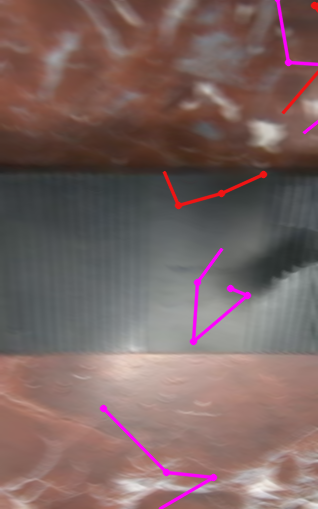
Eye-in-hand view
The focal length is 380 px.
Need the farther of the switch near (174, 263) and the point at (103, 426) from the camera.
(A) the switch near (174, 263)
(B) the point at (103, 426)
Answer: B
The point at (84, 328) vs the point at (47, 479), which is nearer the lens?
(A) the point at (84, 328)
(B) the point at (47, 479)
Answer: A
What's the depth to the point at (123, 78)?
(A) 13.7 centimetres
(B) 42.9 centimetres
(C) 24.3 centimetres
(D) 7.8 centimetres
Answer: A
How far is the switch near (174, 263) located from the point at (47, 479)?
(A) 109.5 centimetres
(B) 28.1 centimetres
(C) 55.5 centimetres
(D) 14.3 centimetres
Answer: D
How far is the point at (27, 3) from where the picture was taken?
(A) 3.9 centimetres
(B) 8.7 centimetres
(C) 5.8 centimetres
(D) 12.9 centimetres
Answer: D
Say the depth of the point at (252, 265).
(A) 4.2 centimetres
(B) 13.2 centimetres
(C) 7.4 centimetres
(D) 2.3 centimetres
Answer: B
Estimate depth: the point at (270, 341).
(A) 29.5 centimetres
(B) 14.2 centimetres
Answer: B
